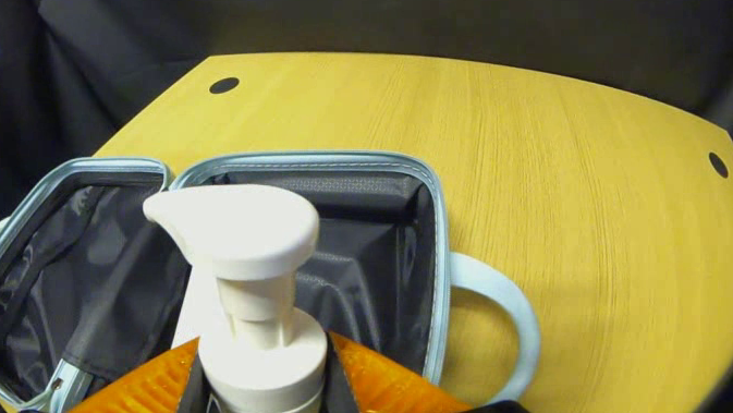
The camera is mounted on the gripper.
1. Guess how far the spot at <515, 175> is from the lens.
37.5 cm
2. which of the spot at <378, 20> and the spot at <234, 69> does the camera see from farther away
the spot at <234, 69>
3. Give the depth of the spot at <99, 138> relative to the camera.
69.7 cm
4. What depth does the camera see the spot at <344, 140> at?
43.4 cm
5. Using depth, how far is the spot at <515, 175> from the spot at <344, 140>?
21.8 cm
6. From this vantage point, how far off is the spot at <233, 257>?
7.8 cm
